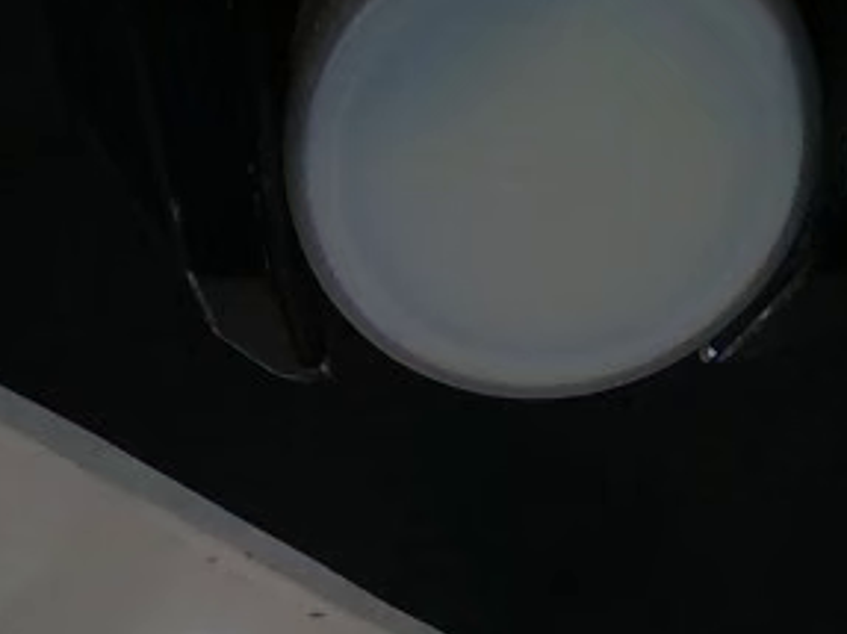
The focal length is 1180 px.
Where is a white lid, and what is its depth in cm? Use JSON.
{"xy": [553, 125], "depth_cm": 7.5}
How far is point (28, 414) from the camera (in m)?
0.71
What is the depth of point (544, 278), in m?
0.08
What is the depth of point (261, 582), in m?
0.73
